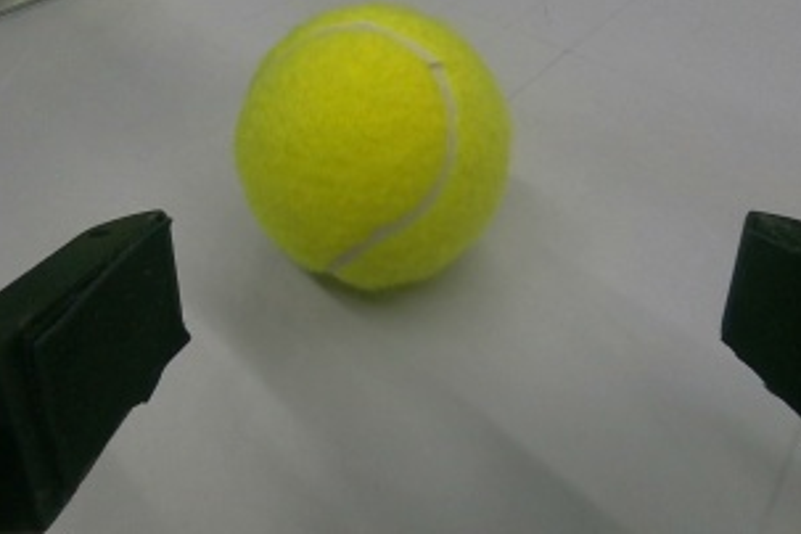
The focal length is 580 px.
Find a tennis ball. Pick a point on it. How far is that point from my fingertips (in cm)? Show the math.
Where the fingertips would meet: pixel (449, 250), depth ≈ 11.2 cm
Tennis ball: pixel (371, 146), depth ≈ 11.2 cm
Ahead = object depth − fingertip depth = 11.2 − 11.2 = 0.0 cm
Right of the fingertips ≈ -1.5 cm
Down from the fingertips ≈ -2.0 cm
Distance = √(ahead² + right² + down²) = √(0.0² + (-1.5)² + (-2.0)²) = 2.5 cm
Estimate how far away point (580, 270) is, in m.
0.160
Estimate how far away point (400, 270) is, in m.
0.131
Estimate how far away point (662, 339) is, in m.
0.145
